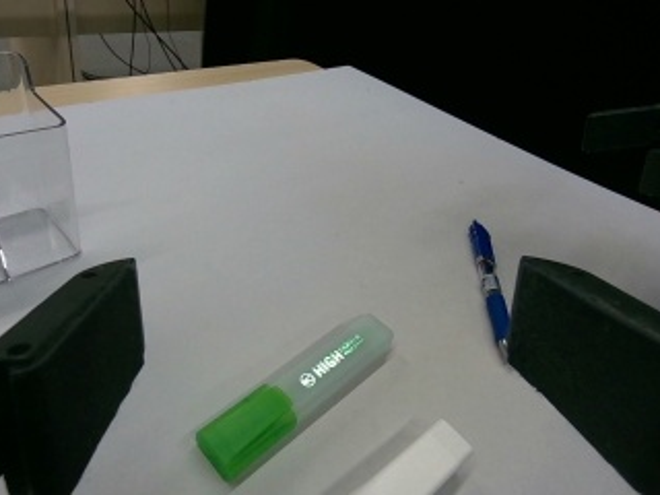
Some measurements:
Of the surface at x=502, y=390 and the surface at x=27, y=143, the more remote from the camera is the surface at x=502, y=390.
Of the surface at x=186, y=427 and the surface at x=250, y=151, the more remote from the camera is the surface at x=250, y=151.
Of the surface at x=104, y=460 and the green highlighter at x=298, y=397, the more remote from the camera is the green highlighter at x=298, y=397.
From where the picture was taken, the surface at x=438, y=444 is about 20cm away.
